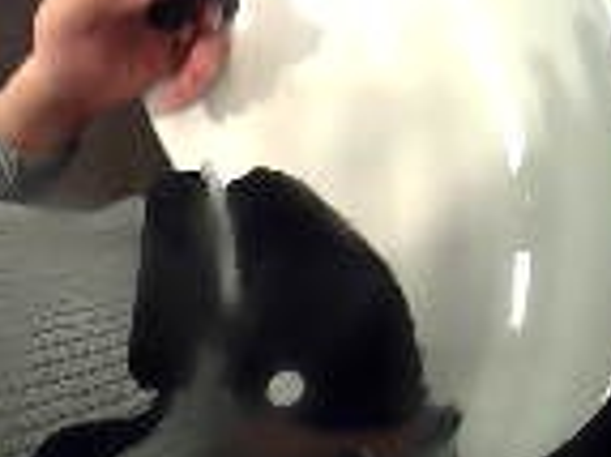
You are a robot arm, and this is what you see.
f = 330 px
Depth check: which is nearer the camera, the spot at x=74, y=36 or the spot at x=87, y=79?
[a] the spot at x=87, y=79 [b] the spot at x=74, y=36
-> b
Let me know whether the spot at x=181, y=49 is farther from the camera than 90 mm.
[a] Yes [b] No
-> a
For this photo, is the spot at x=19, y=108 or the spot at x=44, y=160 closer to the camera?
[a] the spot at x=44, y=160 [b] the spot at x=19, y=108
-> b
